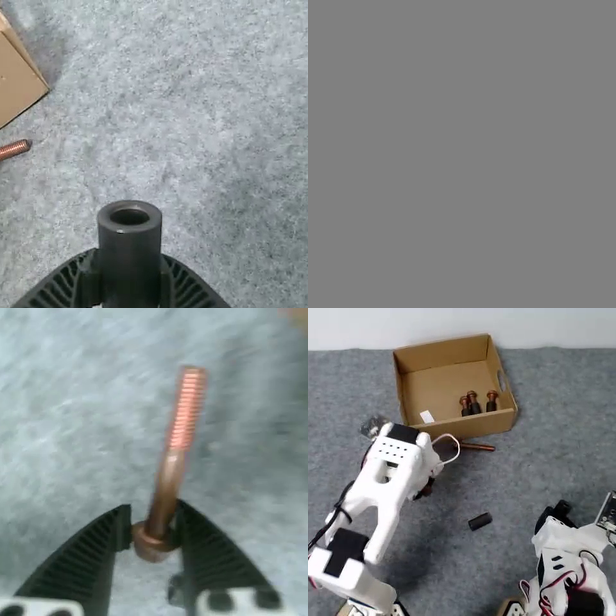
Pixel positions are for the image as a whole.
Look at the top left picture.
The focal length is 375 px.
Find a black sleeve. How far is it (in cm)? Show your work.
Location: (128, 258)
Endpoints: (98, 263), (160, 263)
Span in pixels = 160 − 98 = 62 px
Physical span ≈ 1.9 cm
Depth = focal length × physical span / span in pixels = 375 × 1.9 / 62 = 11.5 cm
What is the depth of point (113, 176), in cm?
26.2
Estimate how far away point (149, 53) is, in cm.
29.5
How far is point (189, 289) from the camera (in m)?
0.108
